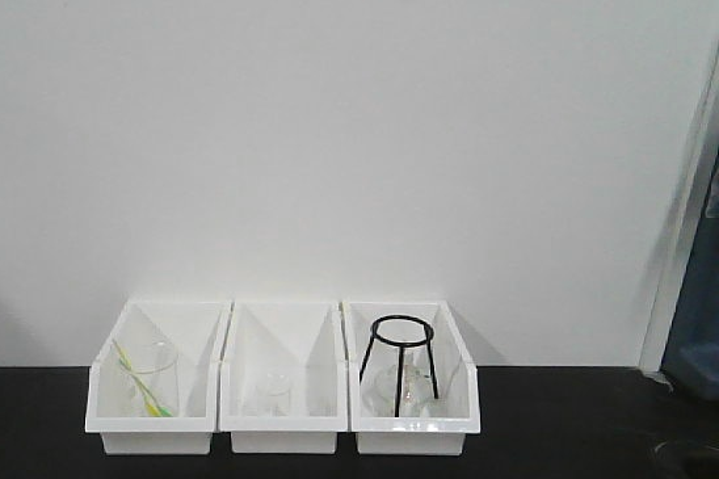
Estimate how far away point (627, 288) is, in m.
0.951
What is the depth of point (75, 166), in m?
0.881
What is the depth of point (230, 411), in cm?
77.9
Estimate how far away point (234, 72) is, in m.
0.827
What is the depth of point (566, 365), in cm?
100.5
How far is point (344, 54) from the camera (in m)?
0.816
